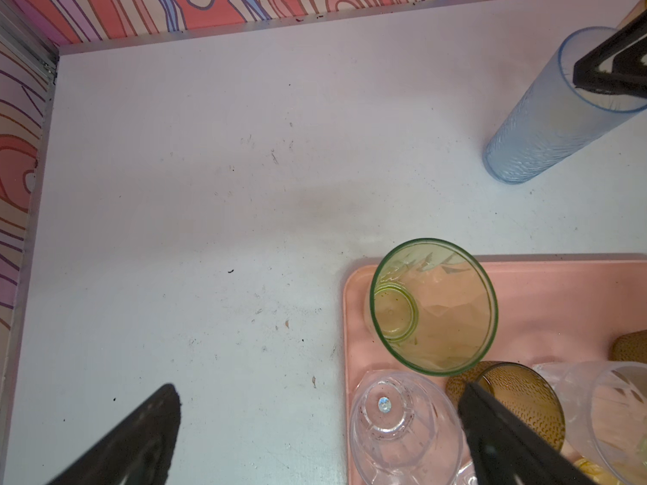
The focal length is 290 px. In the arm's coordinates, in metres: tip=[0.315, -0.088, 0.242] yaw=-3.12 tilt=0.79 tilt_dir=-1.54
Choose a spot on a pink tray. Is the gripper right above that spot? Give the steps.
Pink tray: at (570, 304)
Where the gripper would land: (319, 362)
Gap right in the picture ~ 0.280 m
Gap up in the picture ~ 0.053 m
Picture right, in the arm's axes = (cos(yaw), sin(yaw)) = (cos(-3.12), sin(-3.12)) = (-1.000, -0.022)
Picture up, in the arm's axes = (-sin(yaw), cos(yaw)) = (0.022, -1.000)
Move = gap right * picture right + gap up * picture up = 0.280 * (-1.000, -0.022) + 0.053 * (0.022, -1.000) = (-0.279, -0.059) m
New position = tip + move = (0.315, -0.088) + (-0.279, -0.059) = (0.036, -0.147) m
Length of the move = sqrt((-0.279)**2 + (-0.059)**2) = 0.285 m
Lined up (within 0.02 m)? 0.285 >= 0.02, so no
